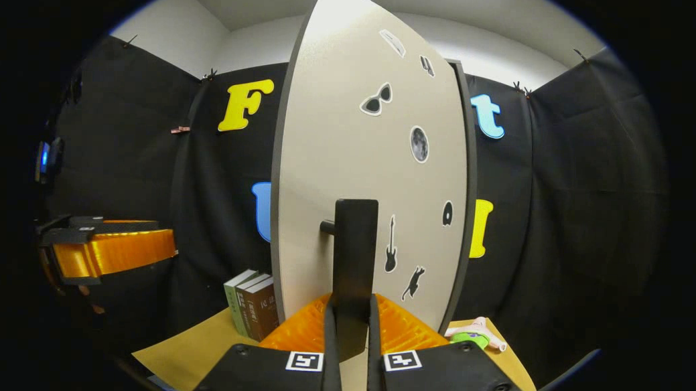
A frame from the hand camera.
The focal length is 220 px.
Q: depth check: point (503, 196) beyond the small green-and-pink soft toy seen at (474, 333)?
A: Yes
